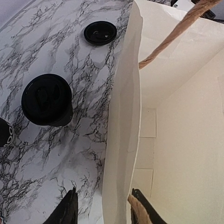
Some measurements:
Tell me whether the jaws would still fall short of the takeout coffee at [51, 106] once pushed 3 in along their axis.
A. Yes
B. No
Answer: A
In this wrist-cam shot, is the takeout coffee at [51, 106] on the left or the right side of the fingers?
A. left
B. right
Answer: A
